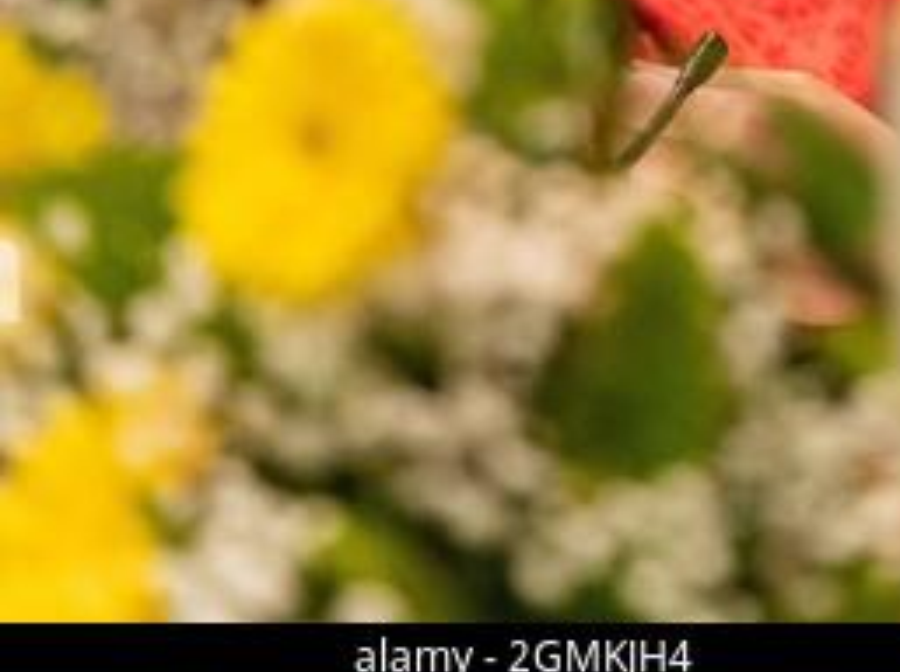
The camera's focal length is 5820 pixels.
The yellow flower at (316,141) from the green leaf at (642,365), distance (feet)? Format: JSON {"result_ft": 0.3}
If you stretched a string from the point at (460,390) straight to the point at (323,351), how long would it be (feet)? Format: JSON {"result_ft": 0.1}
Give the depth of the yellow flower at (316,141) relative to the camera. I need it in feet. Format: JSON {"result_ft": 4.4}
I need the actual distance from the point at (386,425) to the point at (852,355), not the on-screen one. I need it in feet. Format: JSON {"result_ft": 0.4}
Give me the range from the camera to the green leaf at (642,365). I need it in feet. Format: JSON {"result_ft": 4.5}
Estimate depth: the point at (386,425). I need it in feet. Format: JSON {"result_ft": 4.4}
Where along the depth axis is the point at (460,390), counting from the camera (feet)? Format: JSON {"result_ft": 4.4}
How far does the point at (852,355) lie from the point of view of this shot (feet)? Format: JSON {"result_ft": 4.6}
